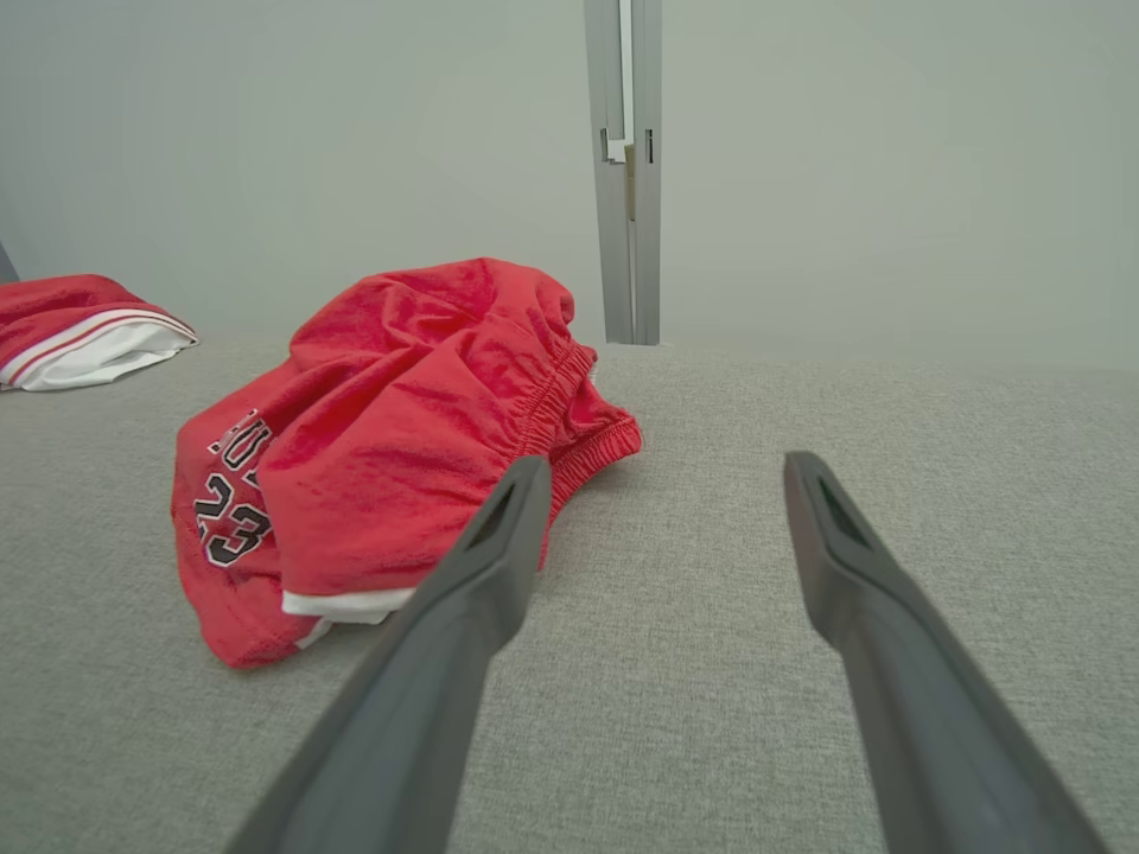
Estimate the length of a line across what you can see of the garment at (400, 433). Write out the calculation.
Real span ≈ 19.4 cm
Edges: (178, 562), (570, 335)
Span in pixels = sqrt((570 - 178)^2 + (562 - 335)^2) = 453 px
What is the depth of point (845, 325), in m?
0.740
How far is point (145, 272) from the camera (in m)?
0.852
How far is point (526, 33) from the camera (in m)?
0.629
